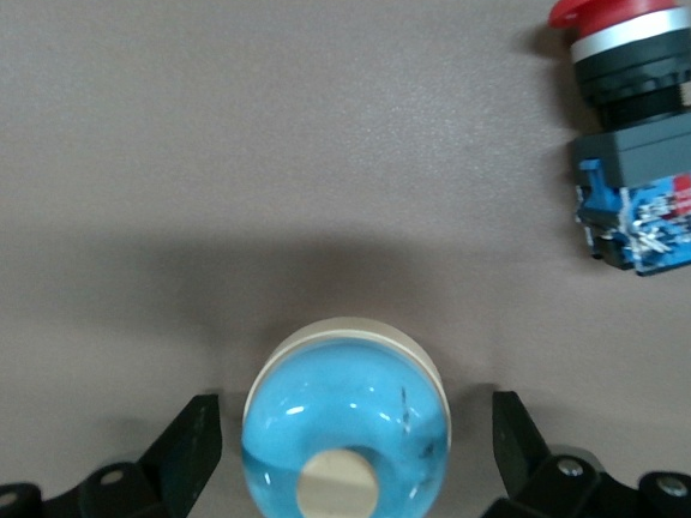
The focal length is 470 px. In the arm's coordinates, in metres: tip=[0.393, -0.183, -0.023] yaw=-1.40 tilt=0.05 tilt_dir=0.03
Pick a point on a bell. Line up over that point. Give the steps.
Bell: at (348, 411)
Spot straight below the gripper: (356, 402)
Offset right in the image ~ 0.000 m
Offset up in the image ~ 0.018 m
Image right, in the arm's axes = (cos(yaw), sin(yaw)) = (cos(-1.40), sin(-1.40)) = (0.170, -0.985)
Image up, in the arm's axes = (-sin(yaw), cos(yaw)) = (0.985, 0.170)
Move = offset right * image right + offset up * image up = 0.000 * (0.170, -0.985) + 0.018 * (0.985, 0.170) = (0.018, 0.003) m
New position = tip + move = (0.393, -0.183) + (0.018, 0.003) = (0.411, -0.180) m
Distance to move = sqrt(0.018**2 + 0.003**2) = 0.018 m
Lined up already (within 0.02 m)? 0.018 < 0.02, so yes
